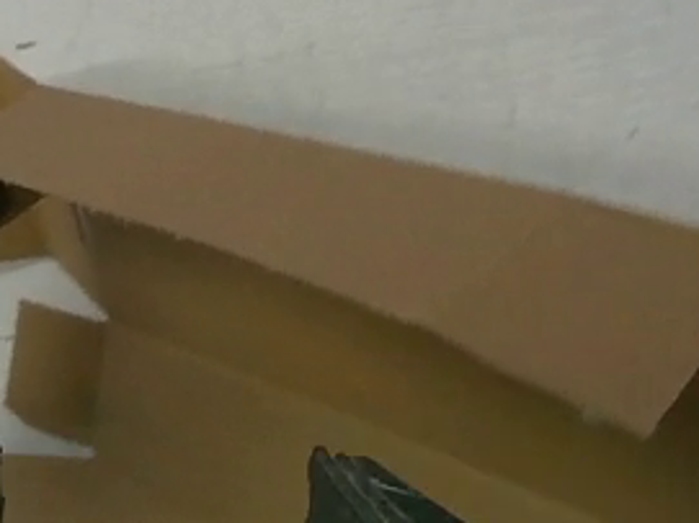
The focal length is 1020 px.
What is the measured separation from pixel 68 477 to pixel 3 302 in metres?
0.08

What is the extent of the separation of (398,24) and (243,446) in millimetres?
147

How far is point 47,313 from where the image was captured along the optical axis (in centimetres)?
37.7

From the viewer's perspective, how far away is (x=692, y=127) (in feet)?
0.97

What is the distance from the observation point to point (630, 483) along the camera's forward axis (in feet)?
0.90

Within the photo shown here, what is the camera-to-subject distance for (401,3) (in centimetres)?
34.3

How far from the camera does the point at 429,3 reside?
0.34 metres

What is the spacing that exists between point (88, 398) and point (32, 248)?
0.219 feet

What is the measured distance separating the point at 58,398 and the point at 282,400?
9.2 centimetres

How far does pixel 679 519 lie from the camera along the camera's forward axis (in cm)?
26.9

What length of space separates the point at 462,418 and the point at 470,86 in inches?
3.99

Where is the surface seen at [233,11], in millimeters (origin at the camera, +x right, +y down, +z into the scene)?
(-43, -93, 373)

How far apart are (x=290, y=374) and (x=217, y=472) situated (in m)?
0.04

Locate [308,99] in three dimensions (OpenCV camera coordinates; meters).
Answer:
(-0.014, -0.056, 0.350)

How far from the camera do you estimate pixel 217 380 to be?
339 millimetres

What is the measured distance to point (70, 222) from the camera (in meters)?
0.36

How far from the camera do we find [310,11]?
358 millimetres

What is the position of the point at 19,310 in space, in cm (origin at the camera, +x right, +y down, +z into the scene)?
(-12.7, 2.0, 38.5)
